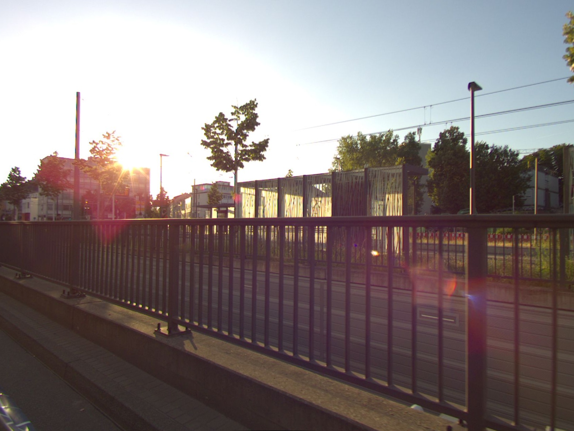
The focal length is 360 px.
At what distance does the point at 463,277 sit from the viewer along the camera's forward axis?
687 cm

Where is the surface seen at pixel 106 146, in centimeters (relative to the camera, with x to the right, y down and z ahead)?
(-998, -370, 1950)

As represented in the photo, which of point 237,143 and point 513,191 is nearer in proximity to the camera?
point 237,143

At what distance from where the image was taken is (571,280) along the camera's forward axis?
6522 mm

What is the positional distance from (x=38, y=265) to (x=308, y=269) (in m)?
5.41

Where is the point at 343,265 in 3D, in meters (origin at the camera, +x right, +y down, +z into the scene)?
(1.37, 1.19, 8.82)

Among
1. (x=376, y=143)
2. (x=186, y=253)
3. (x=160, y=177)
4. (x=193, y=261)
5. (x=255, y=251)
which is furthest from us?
(x=376, y=143)

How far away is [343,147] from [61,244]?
71.9 meters

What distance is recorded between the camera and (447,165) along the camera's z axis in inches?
2379

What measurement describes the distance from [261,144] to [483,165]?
50.7m

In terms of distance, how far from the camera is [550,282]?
614 cm

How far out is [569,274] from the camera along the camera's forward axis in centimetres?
559

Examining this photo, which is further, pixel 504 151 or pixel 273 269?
pixel 504 151

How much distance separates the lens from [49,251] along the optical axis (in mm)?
5373

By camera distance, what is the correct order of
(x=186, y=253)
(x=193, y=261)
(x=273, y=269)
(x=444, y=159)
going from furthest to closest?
(x=444, y=159) > (x=186, y=253) > (x=193, y=261) > (x=273, y=269)

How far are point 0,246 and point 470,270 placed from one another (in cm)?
1016

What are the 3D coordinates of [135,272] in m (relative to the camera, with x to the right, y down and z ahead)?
(-5.97, 2.15, 13.91)

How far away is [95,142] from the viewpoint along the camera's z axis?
18694 millimetres

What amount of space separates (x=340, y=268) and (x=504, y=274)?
3170 millimetres

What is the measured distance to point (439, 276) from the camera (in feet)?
22.7

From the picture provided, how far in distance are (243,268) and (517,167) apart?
54011 millimetres

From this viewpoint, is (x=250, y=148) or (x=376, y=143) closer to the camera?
(x=250, y=148)

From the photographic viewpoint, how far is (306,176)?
12.6 metres
